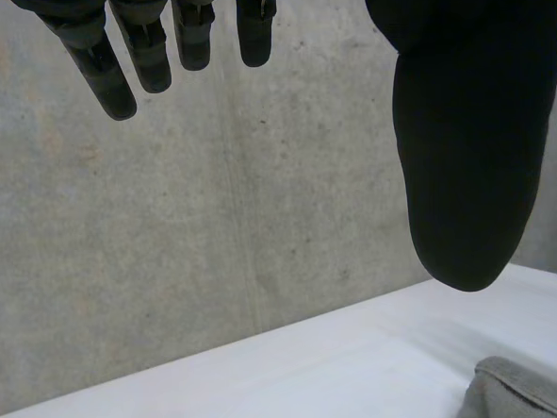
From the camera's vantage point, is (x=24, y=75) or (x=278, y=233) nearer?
(x=24, y=75)

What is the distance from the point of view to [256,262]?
29.65 inches

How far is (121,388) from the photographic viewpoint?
2.089ft

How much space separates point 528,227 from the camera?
1030 millimetres

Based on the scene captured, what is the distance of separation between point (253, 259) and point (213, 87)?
0.346 metres

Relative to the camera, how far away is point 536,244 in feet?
3.443

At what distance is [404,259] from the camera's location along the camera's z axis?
2.905ft

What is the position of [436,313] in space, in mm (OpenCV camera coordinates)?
(323, 214, 760)

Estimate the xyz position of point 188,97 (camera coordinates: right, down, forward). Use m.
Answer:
(-0.168, -0.206, 0.681)

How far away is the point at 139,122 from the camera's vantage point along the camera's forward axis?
25.71 inches

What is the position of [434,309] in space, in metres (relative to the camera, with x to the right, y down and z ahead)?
(0.323, 0.210, 0.774)

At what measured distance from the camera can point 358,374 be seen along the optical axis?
58.6 centimetres

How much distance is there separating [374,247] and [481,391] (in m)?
0.402

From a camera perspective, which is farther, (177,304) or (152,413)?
(177,304)

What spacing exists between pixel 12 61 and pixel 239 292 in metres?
0.558

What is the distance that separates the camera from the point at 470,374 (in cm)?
55.3

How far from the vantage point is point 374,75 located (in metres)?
0.819

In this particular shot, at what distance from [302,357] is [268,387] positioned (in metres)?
0.095

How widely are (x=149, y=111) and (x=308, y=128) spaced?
316 mm

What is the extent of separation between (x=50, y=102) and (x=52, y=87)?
2.5cm
